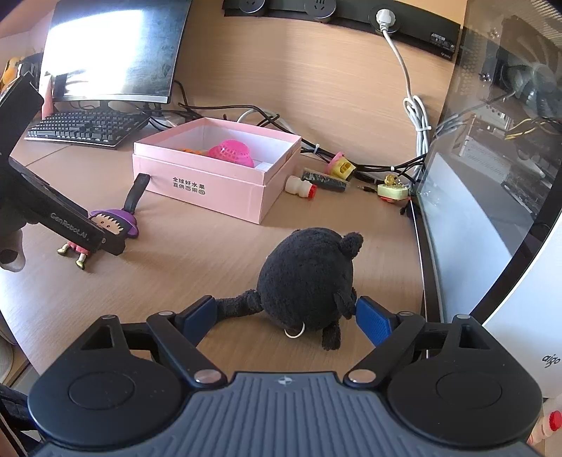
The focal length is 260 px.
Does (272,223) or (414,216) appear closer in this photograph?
(272,223)

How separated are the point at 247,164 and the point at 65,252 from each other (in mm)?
297

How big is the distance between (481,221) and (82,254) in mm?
355

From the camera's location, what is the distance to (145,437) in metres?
0.03

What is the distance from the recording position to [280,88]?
472 millimetres

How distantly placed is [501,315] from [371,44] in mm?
476

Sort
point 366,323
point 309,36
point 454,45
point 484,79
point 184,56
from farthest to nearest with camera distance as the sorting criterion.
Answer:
point 184,56
point 309,36
point 454,45
point 484,79
point 366,323

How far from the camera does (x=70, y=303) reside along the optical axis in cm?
16.2

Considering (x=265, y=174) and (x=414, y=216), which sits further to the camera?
(x=414, y=216)

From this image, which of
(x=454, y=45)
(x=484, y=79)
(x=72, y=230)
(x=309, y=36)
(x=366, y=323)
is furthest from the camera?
(x=309, y=36)

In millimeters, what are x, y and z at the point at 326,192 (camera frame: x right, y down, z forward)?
(65, -75, 412)

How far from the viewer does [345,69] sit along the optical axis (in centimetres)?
40.9

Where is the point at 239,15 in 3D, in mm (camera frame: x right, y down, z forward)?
(-100, -476, 404)

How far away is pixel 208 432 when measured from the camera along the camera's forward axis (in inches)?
1.53

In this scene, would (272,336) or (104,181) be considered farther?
(104,181)

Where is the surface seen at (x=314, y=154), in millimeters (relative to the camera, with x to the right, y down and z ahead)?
(57, -168, 502)

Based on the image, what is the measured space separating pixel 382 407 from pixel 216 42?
649mm

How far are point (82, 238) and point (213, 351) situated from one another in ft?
0.45

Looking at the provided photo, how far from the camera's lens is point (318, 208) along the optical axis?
1.198 ft

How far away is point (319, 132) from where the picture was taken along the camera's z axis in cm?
49.3

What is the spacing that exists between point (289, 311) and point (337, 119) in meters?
0.43

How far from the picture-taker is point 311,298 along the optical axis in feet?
0.49

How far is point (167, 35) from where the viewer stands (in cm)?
36.1
